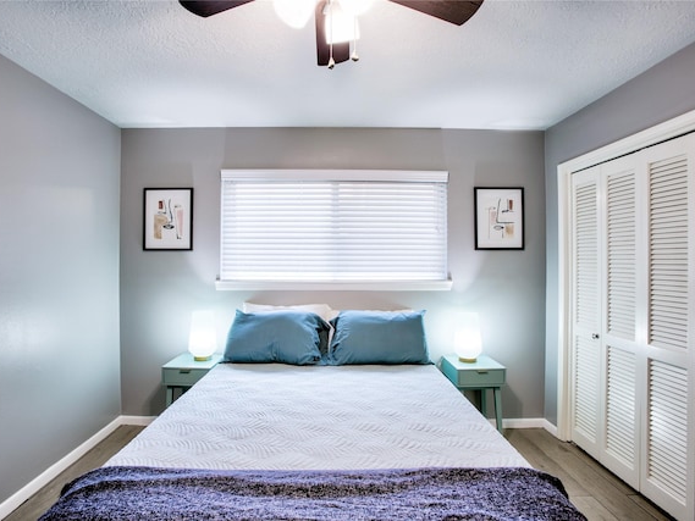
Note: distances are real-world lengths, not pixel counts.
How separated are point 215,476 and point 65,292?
1908mm

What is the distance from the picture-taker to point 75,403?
2.45m

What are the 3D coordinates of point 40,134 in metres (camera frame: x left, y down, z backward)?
(1.90, -0.78, -2.17)

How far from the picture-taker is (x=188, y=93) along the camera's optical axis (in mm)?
2358

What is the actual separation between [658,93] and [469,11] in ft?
5.04

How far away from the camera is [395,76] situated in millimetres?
2183

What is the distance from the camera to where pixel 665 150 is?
206 cm

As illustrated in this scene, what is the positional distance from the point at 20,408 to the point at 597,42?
3.70 meters

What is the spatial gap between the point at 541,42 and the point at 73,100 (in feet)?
9.62

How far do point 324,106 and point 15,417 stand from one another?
270cm

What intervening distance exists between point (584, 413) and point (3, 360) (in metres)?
3.72

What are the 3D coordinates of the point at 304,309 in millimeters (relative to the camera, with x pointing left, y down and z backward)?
(341, 385, -2844)

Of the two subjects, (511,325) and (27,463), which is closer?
(27,463)

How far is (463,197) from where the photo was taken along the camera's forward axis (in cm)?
309

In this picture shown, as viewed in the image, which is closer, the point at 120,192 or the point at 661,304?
the point at 661,304

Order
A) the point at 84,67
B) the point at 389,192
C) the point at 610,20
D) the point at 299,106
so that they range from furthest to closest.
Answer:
1. the point at 389,192
2. the point at 299,106
3. the point at 84,67
4. the point at 610,20

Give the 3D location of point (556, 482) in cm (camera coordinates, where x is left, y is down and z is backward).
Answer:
(-74, 79, -132)

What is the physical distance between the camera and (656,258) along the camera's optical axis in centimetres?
211

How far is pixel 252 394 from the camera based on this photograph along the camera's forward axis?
6.60 feet

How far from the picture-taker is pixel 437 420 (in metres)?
1.74

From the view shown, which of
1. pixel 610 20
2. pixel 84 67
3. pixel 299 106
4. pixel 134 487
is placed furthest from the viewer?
pixel 299 106

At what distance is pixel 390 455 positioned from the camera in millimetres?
1446
